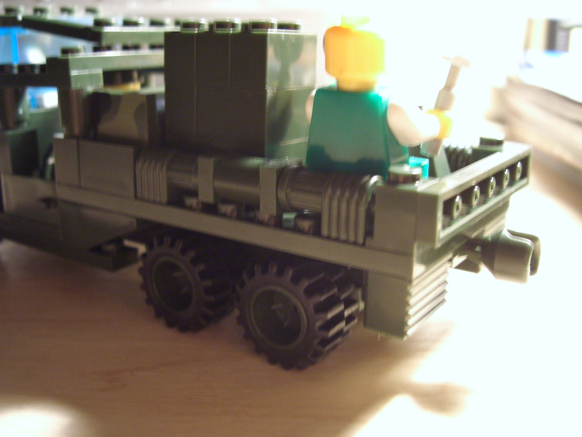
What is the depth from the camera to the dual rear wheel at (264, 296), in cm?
12.2
